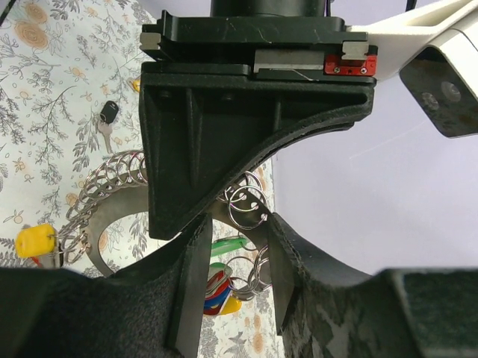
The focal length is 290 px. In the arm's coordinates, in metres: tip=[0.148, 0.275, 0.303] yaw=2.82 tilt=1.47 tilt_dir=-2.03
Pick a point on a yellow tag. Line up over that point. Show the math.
Yellow tag: at (233, 305)
Where the gripper would land: (221, 224)
Error right in the image ≈ 0.030 m
Error up in the image ≈ -0.036 m
Image right, in the arm's axes = (cos(yaw), sin(yaw)) = (cos(2.82), sin(2.82)) = (-0.949, 0.316)
Image up, in the arm's axes = (-sin(yaw), cos(yaw)) = (-0.316, -0.949)
Move = error right × image right + error up × image up = 0.030 × (-0.949, 0.316) + (-0.036) × (-0.316, -0.949) = (-0.017, 0.044) m
Goal = tip + move = (0.148, 0.275) + (-0.017, 0.044) = (0.131, 0.319) m
Length of the move = √((-0.017)² + 0.044²) = 0.047 m
Lined up to begin with (within 0.02 m)? 0.047 ≥ 0.02, so no
